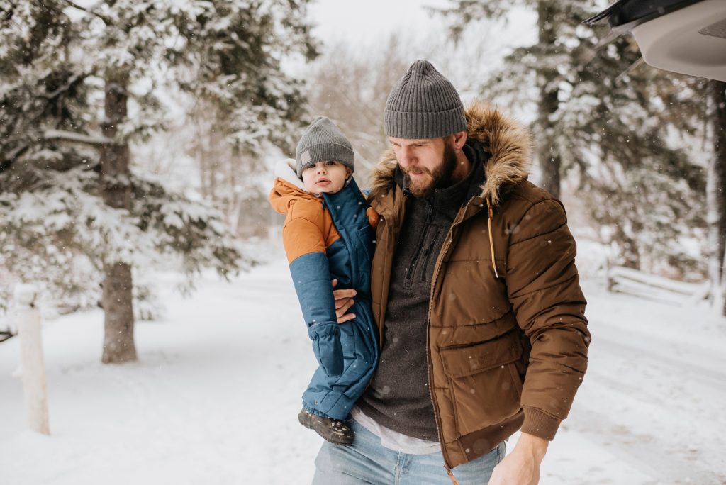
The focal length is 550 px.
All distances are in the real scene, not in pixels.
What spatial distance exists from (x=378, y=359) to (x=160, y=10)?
6.55 meters

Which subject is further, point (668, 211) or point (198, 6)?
point (668, 211)

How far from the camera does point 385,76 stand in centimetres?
2167

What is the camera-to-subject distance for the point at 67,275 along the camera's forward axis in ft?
32.7

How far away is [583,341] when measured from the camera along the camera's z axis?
67.5 inches

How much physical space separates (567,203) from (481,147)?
22.9 meters

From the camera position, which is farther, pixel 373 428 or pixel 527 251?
pixel 373 428

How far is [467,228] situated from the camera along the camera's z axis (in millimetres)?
1899

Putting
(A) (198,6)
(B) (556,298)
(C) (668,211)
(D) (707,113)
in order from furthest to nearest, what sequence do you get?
(C) (668,211)
(D) (707,113)
(A) (198,6)
(B) (556,298)

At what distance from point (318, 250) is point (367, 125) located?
20.5 m

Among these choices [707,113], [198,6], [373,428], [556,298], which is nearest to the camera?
[556,298]

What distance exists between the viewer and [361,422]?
6.95ft

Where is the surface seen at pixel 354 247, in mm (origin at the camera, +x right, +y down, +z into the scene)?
(-35, 21, 2168)

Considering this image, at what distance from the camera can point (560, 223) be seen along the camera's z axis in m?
1.80

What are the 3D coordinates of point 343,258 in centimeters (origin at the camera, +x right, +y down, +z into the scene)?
(-8, 6, 219)

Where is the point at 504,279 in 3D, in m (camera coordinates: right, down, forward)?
(0.47, 0.12, 1.83)

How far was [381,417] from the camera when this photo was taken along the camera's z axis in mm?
2064

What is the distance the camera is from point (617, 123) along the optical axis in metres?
11.8

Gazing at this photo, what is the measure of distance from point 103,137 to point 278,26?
11.5ft

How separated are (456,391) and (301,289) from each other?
2.17 feet

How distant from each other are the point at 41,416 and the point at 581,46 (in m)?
11.4

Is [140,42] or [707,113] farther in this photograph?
[707,113]

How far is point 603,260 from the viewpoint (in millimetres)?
17344
